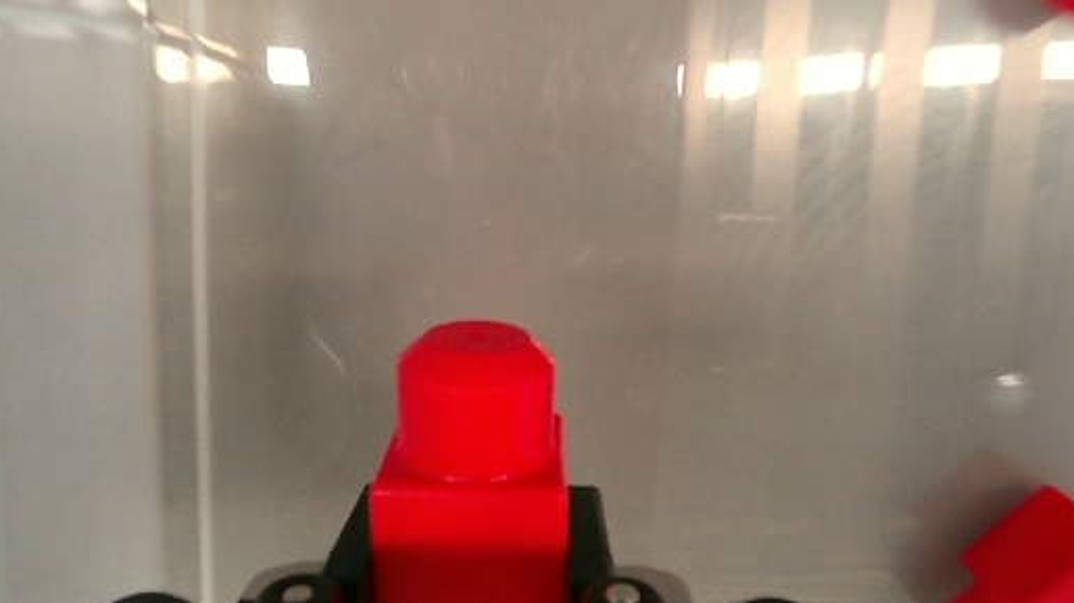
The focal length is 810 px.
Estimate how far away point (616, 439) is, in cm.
24.4
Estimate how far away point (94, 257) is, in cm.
22.8
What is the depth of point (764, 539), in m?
0.253
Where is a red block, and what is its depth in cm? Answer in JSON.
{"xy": [470, 495], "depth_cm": 12.7}
